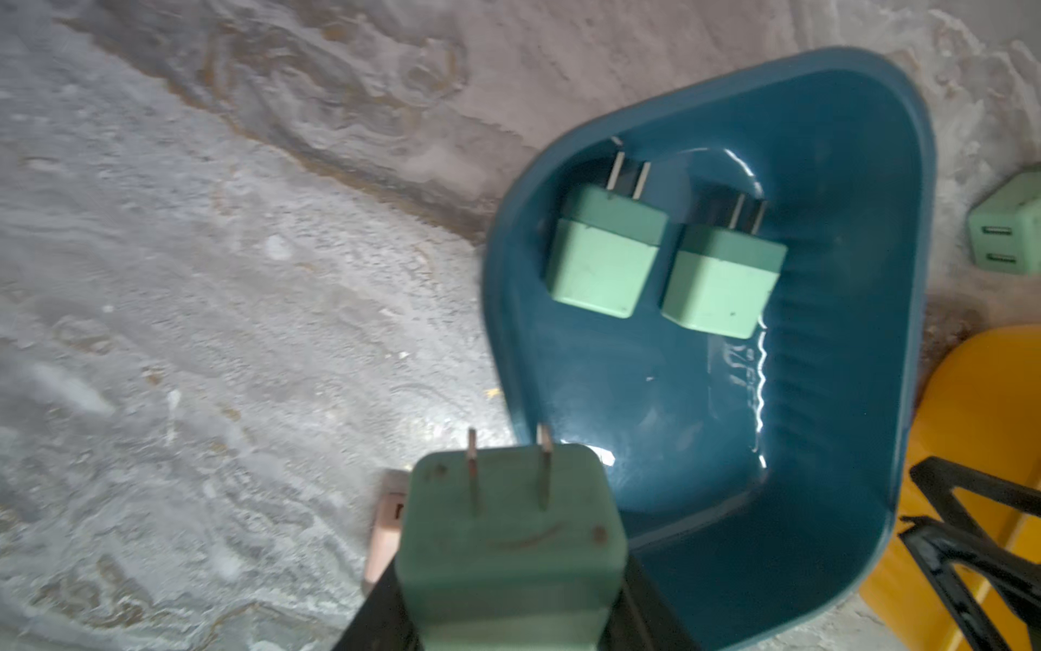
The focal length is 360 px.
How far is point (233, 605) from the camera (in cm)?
21.2
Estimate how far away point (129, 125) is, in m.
0.139
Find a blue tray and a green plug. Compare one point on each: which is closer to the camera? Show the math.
Blue tray: pixel (746, 439), depth ≈ 22.4 cm
Green plug: pixel (609, 229), depth ≈ 14.9 cm
Depths: 14.9 < 22.4
Answer: green plug
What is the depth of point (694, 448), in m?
0.220
